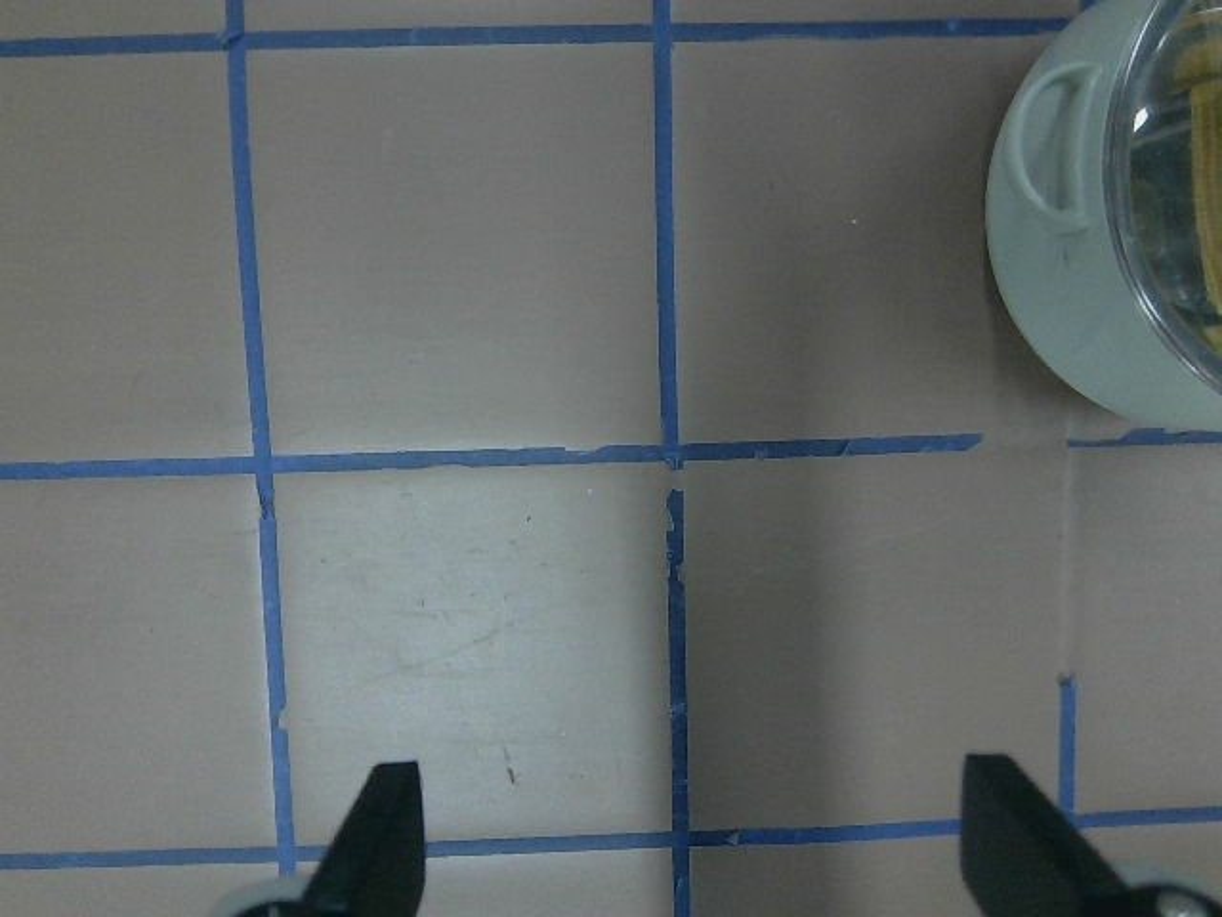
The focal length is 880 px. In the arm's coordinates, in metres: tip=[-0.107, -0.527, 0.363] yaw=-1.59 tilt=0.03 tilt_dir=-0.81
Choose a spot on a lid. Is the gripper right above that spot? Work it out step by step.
Lid: at (1165, 144)
Going straight down, the gripper lands at: (623, 507)
Error right in the image ≈ 0.230 m
Error up in the image ≈ 0.174 m
Image right, in the arm's axes = (cos(yaw), sin(yaw)) = (cos(-1.59), sin(-1.59)) = (-0.019, -1.000)
Image up, in the arm's axes = (-sin(yaw), cos(yaw)) = (1.000, -0.019)
Move = error right × image right + error up × image up = 0.230 × (-0.019, -1.000) + 0.174 × (1.000, -0.019) = (0.170, -0.233) m
Target = tip + move = (-0.107, -0.527) + (0.170, -0.233) = (0.063, -0.760) m
Distance to move = √(0.170² + (-0.233)²) = 0.288 m
Lined up (within 0.02 m)? 0.288 ≥ 0.02, so no
